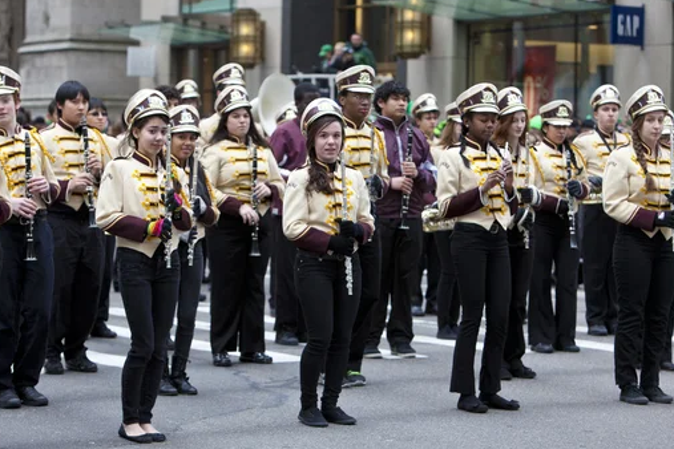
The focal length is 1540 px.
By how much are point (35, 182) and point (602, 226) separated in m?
5.98

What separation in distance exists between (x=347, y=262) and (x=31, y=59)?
29.8 meters

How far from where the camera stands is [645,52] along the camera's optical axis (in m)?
23.5

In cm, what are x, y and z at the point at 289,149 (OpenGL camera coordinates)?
(-43, 68, -1395)

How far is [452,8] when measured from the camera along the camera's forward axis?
26593 millimetres

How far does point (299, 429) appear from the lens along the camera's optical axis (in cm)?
958

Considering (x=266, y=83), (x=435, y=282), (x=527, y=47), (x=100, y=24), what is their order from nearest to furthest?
(x=435, y=282)
(x=266, y=83)
(x=527, y=47)
(x=100, y=24)

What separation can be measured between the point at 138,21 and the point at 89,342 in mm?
24531

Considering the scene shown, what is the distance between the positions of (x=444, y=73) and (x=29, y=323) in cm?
1808

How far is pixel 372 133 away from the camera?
12225mm

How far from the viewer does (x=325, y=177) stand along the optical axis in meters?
9.60

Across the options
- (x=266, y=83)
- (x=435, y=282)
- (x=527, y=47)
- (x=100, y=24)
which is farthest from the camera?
(x=100, y=24)

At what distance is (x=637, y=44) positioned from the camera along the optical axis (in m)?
23.2

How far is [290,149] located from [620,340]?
4.32 m

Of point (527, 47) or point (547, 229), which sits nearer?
point (547, 229)

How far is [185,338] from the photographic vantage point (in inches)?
431

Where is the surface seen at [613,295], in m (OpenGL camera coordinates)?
(2.64, -0.68, -14.71)

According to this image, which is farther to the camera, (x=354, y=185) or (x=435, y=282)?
(x=435, y=282)

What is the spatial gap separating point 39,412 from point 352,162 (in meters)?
3.31

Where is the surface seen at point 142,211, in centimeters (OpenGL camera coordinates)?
(-116, 8, -924)

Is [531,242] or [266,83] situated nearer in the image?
[531,242]

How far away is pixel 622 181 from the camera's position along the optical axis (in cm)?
1055

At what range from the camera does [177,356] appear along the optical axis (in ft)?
35.8
